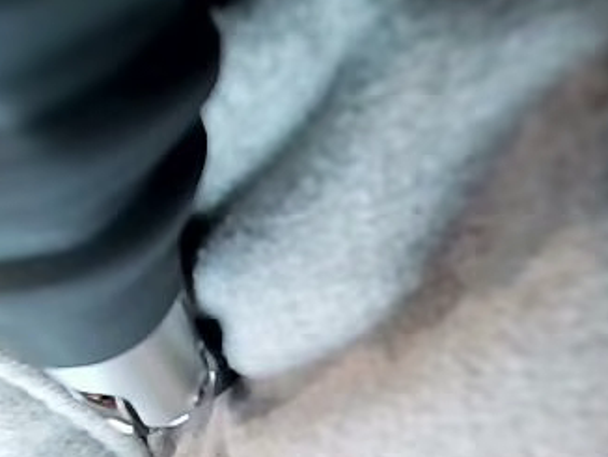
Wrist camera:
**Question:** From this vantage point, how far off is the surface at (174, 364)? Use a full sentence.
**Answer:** Measured from the camera, the surface at (174, 364) is 84 mm away.

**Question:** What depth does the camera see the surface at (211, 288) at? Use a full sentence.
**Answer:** The distance between the lens and the surface at (211, 288) is 81 mm.

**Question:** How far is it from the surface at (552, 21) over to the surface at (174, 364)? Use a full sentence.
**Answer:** Taking depth into account, the surface at (552, 21) and the surface at (174, 364) are 61 mm apart.

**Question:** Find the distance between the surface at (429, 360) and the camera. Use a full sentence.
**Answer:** The distance from the camera to the surface at (429, 360) is 69 mm.

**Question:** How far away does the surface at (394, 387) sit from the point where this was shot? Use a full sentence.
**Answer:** The estimated depth of the surface at (394, 387) from the camera is 70 mm.

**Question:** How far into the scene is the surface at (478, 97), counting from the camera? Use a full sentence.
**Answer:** The surface at (478, 97) is at a depth of 72 mm.

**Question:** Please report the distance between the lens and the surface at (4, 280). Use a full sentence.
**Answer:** The distance from the camera to the surface at (4, 280) is 64 mm.

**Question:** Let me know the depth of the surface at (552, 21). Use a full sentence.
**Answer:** Measured from the camera, the surface at (552, 21) is 70 mm away.

